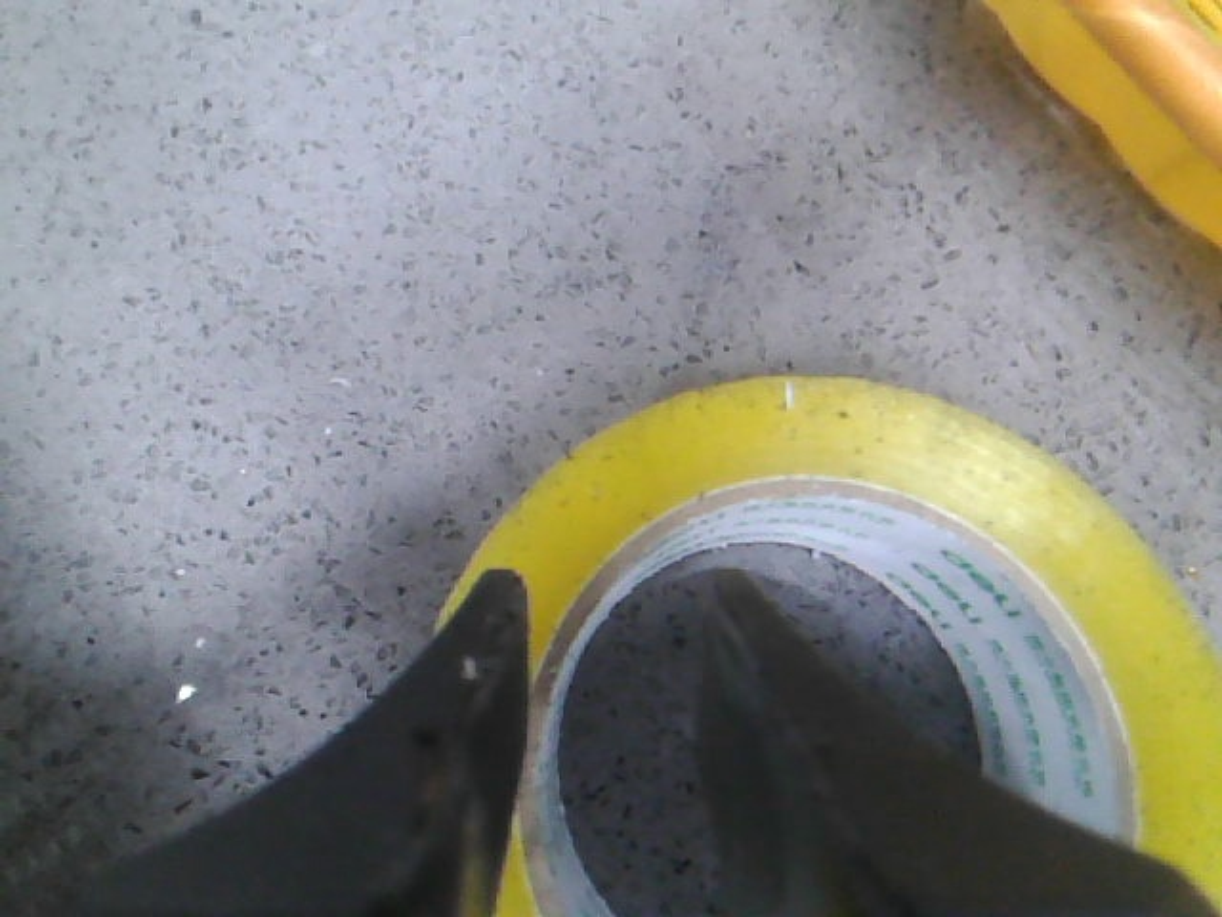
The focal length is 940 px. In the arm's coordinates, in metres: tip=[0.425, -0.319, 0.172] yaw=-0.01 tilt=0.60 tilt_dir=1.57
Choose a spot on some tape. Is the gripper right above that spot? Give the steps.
Tape: pixel (1089, 667)
Going straight down, the gripper lands at: (600, 677)
Offset right in the picture ≈ 0.066 m
Offset up in the picture ≈ 0.004 m
Picture right, in the arm's axes = (cos(yaw), sin(yaw)) = (cos(-0.01), sin(-0.01)) = (1.000, -0.010)
Picture up, in the arm's axes = (-sin(yaw), cos(yaw)) = (0.010, 1.000)
Move = offset right × picture right + offset up × picture up = 0.066 × (1.000, -0.010) + 0.004 × (0.010, 1.000) = (0.066, 0.003) m
Goal = tip + move = (0.425, -0.319) + (0.066, 0.003) = (0.491, -0.316) m
Length of the move = √(0.066² + 0.003²) = 0.066 m
Lined up (within 0.02 m)? 0.066 ≥ 0.02, so no
